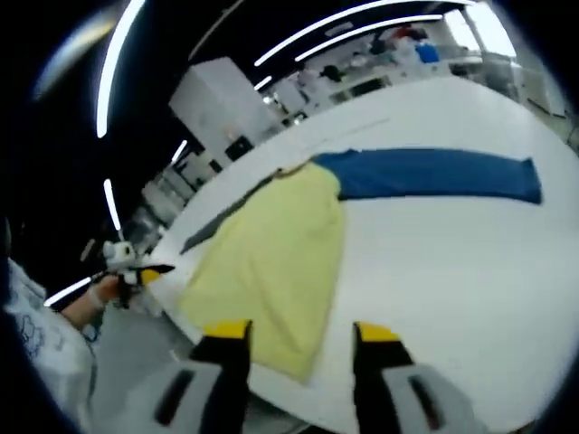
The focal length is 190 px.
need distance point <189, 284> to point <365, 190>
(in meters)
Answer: 0.404
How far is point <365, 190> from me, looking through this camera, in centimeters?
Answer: 24.6
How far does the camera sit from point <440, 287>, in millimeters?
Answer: 118
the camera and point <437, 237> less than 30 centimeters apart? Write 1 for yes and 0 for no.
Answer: 1
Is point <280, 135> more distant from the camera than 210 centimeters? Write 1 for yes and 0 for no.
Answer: 0
